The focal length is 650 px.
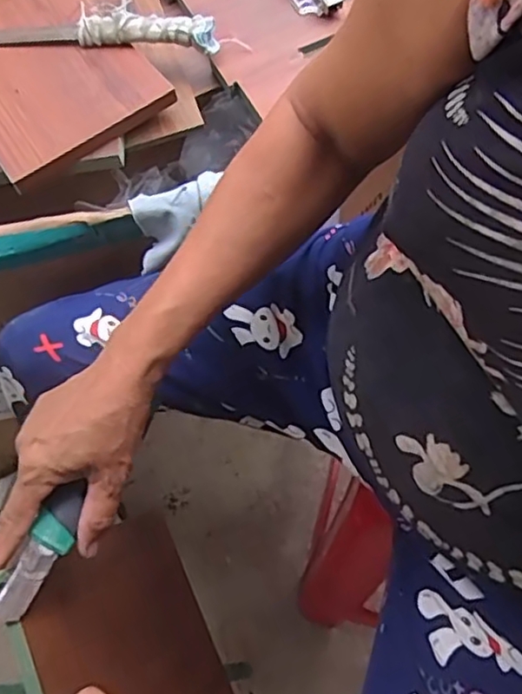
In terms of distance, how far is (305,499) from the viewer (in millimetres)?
963

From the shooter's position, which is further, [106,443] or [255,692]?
[255,692]

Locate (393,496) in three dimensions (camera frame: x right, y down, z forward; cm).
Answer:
(7.4, 8.3, 39.5)

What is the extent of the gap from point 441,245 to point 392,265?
0.297ft

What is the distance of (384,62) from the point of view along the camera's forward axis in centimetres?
31.1

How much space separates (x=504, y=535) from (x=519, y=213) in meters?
0.179

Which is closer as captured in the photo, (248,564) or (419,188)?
(419,188)

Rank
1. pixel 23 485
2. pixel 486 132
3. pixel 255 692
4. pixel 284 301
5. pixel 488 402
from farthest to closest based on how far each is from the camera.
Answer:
pixel 255 692
pixel 284 301
pixel 23 485
pixel 488 402
pixel 486 132

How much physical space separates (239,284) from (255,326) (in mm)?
102

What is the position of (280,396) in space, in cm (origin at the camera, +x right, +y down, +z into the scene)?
(1.3, 3.5, 52.5)

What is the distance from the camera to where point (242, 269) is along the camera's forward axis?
41.1cm

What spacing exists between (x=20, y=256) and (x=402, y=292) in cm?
35.6

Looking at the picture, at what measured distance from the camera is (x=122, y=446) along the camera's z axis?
40.5 cm

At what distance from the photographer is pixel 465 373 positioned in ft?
1.092

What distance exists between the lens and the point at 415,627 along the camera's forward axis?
43.7 cm

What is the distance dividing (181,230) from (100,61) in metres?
0.187

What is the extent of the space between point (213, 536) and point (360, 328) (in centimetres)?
64.3

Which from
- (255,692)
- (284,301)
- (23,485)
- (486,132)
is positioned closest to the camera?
(486,132)

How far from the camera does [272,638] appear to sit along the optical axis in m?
0.894

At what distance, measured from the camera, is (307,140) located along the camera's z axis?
39.8cm

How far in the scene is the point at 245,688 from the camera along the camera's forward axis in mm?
865

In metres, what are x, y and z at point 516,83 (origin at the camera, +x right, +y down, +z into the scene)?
(0.095, -0.100, 0.240)
